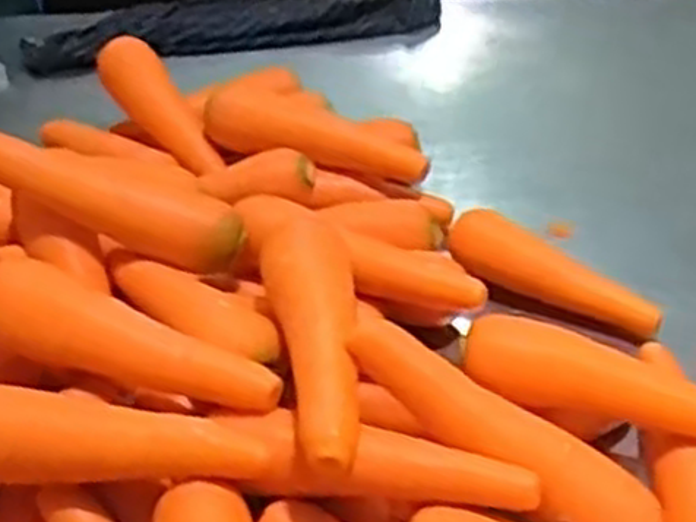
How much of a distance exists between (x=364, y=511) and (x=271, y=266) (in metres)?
0.161

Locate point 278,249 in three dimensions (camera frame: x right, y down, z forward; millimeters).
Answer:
(-44, -7, 685)

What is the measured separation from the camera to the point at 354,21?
1111mm

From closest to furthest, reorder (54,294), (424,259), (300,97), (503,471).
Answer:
(503,471) < (54,294) < (424,259) < (300,97)

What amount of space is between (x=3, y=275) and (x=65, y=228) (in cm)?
9.4

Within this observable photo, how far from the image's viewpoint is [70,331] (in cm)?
60.8

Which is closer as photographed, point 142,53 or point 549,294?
point 549,294

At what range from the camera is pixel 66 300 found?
0.624m

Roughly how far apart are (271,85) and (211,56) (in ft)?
0.492

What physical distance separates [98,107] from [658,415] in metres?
0.688

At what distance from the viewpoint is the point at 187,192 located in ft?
2.460

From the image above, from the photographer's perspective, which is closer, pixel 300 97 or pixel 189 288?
pixel 189 288

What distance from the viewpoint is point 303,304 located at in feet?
2.095

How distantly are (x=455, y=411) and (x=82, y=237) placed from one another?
0.979 ft

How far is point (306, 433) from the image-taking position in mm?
569

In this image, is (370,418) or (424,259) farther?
(424,259)

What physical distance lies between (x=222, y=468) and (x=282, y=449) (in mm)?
33

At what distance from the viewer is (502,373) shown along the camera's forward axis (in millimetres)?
627

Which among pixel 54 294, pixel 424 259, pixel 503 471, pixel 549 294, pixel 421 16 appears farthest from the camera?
pixel 421 16

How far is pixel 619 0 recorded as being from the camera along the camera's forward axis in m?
1.156

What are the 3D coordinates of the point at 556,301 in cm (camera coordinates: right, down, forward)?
(14.9, 2.9, 78.6)

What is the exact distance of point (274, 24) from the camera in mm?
1120

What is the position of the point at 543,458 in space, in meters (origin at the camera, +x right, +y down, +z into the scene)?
(0.105, 0.106, 0.592)
